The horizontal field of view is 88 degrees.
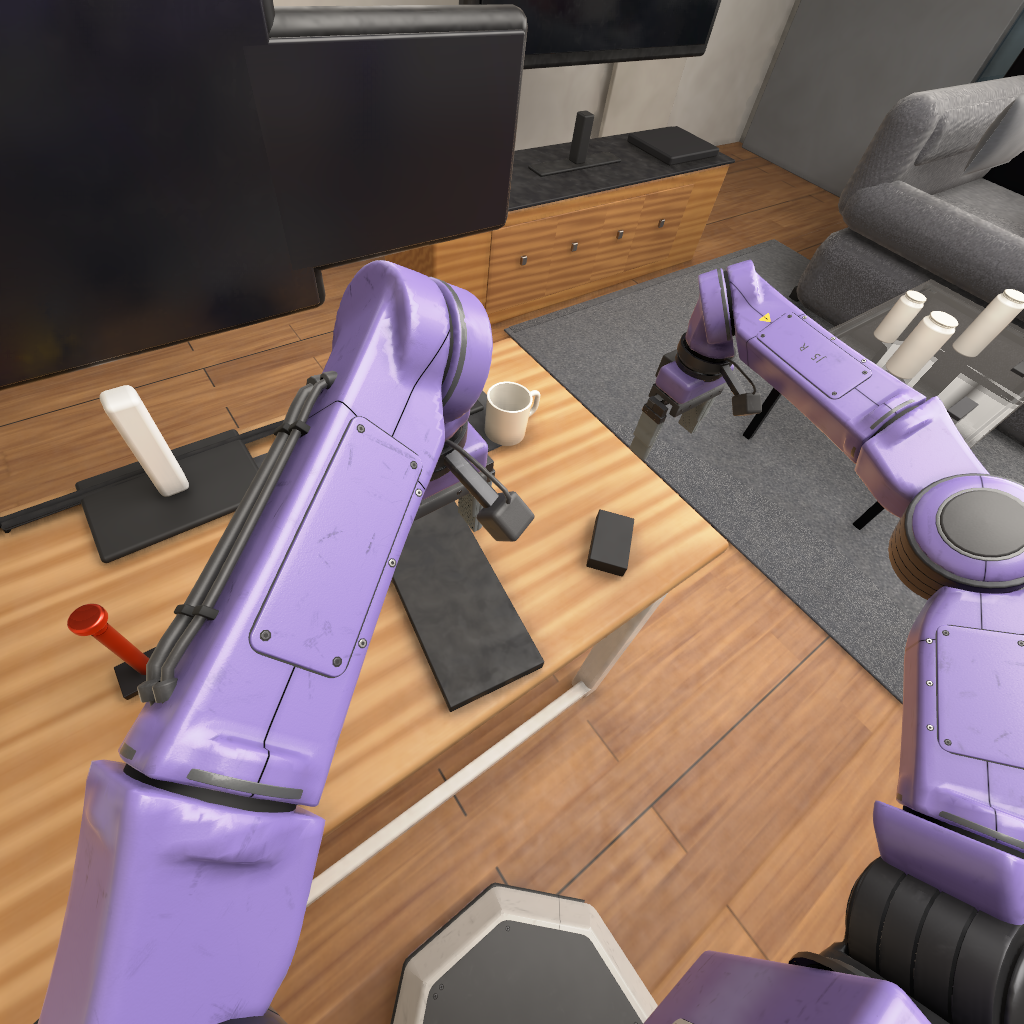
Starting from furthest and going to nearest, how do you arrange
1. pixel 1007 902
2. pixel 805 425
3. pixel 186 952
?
pixel 805 425, pixel 1007 902, pixel 186 952

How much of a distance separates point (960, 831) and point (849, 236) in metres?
3.148

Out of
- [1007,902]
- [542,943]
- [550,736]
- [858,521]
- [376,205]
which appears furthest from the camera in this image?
[858,521]

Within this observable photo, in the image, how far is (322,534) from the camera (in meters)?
0.220

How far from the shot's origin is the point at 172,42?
19.61 inches

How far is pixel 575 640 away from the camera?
0.819m

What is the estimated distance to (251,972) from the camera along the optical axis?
0.585ft

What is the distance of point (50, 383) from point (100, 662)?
188.7 centimetres

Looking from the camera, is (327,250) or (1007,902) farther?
(327,250)

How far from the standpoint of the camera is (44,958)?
542 millimetres

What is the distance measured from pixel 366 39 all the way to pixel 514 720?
1425 mm

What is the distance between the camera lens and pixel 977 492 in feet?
1.300

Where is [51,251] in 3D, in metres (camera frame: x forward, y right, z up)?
(0.552, -0.482, 0.273)

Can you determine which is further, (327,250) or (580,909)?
(580,909)

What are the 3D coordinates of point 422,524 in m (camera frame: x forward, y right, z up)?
(0.886, -0.150, -0.021)

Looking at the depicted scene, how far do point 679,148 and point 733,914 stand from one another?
3098mm

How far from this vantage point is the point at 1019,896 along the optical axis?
0.309 meters

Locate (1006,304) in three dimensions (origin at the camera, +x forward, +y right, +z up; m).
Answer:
(1.910, 1.790, 0.751)

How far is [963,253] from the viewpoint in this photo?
2290 mm

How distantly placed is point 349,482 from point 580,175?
8.751 ft

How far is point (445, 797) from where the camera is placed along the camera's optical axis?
4.129ft

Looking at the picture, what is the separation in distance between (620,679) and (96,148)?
1.545 meters

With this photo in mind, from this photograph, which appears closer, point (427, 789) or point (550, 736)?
point (427, 789)
